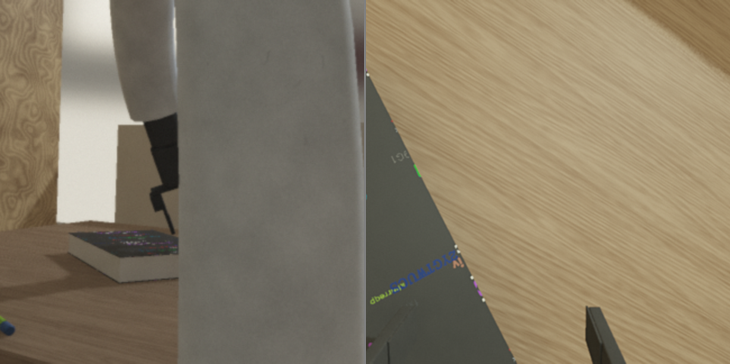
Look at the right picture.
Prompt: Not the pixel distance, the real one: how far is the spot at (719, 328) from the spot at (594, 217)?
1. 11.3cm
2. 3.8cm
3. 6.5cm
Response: 1.

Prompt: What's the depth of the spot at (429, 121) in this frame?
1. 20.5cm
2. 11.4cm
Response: 1.

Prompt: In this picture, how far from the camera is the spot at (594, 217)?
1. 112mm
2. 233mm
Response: 2.

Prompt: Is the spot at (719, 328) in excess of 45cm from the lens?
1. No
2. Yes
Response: 1.

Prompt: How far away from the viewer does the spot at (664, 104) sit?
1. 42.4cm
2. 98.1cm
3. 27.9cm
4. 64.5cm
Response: 3.

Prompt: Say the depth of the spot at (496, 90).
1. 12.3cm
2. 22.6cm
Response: 2.

